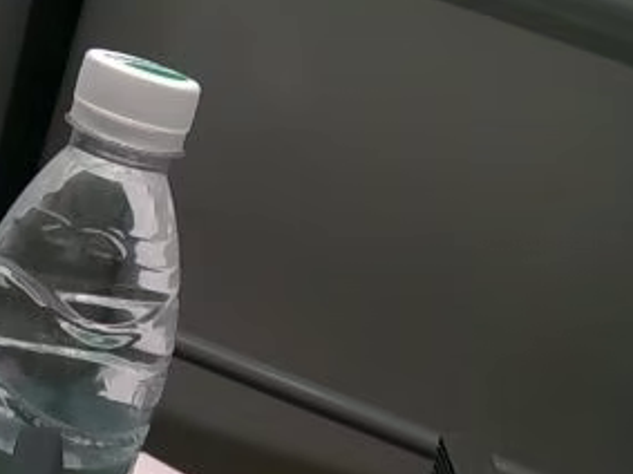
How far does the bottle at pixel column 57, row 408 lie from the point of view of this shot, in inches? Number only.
8.2
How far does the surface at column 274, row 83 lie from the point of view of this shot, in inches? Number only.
33.5
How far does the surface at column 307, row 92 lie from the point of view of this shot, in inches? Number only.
33.4
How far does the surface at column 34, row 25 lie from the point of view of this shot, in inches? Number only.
34.8
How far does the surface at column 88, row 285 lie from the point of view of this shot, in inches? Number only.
8.2
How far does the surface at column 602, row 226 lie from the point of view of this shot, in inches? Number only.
32.6
